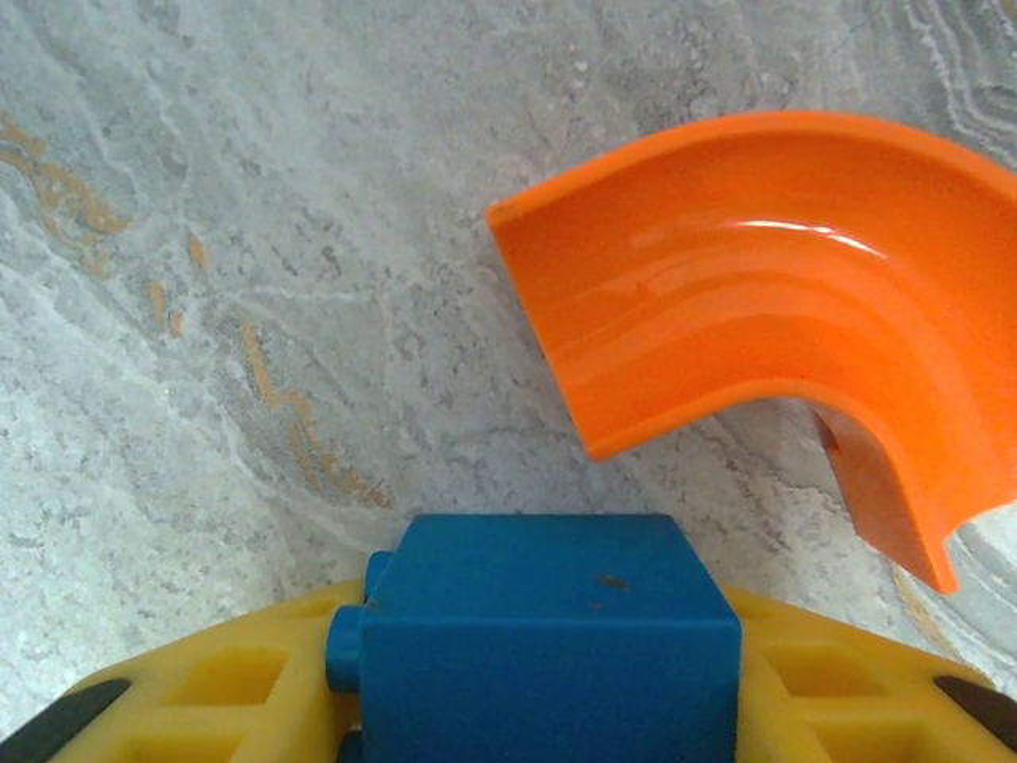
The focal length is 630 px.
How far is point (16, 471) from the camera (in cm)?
9.3
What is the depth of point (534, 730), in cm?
6.5
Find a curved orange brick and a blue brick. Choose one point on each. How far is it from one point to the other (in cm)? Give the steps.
Curved orange brick: at (823, 258), depth: about 7.7 cm
Blue brick: at (531, 639), depth: about 6.4 cm
Gap across the image: about 5.6 cm
Depth gap = 7.7 - 6.4 = 1.3 cm
Straight-line distance = sqrt(gap across the image^2 + depth gap^2) = sqrt(5.6^2 + 1.3^2) = 5.7 cm
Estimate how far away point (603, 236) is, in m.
0.078
